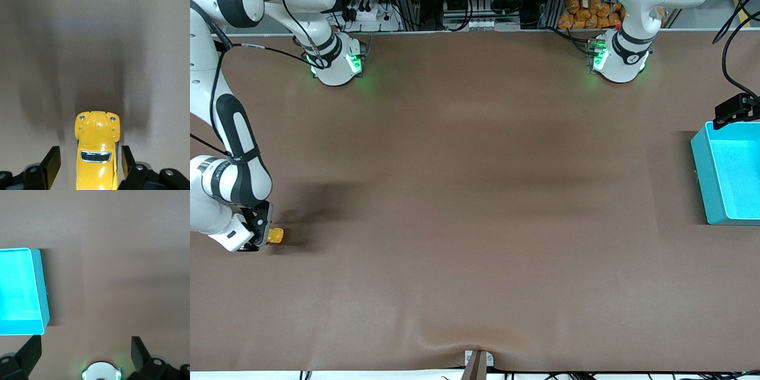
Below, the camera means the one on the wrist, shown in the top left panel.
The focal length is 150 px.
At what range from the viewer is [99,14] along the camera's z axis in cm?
15.1

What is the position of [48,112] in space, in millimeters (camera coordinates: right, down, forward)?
(-52, 20, 174)

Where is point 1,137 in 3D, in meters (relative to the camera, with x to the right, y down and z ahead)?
(-0.112, 0.051, 0.185)

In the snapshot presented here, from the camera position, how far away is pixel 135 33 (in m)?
0.150

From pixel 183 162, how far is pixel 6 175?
0.171 metres

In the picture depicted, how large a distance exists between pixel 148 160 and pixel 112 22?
0.506ft

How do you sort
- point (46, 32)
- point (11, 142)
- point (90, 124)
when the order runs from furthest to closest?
point (11, 142)
point (46, 32)
point (90, 124)

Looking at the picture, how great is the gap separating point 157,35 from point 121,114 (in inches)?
3.44

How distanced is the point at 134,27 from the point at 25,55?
0.385ft

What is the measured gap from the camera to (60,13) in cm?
15.5

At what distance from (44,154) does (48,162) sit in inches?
2.55

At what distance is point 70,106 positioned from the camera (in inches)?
6.70

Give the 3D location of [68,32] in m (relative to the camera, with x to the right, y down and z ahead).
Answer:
(-0.027, -0.064, 0.157)

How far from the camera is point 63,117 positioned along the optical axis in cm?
17.3

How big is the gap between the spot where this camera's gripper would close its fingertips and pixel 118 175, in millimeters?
45

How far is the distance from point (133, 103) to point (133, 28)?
76 mm

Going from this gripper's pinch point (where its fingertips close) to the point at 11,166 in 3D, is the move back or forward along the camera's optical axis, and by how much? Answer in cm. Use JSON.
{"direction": "forward", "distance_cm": 2.7}

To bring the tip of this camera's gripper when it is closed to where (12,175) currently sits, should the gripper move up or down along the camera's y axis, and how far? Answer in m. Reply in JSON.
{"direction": "down", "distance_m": 0.040}

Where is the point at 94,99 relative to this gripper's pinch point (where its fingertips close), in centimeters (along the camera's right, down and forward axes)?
(0.4, -5.6, 0.2)

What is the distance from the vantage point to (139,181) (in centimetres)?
9.0

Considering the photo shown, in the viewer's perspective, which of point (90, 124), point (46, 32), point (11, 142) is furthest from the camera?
point (11, 142)

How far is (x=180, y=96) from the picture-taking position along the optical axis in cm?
15.5

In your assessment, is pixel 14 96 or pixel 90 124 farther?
pixel 14 96

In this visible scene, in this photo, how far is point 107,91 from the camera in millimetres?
163

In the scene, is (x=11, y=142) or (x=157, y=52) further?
(x=11, y=142)

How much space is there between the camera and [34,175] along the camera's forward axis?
0.105 metres

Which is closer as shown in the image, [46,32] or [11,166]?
[46,32]
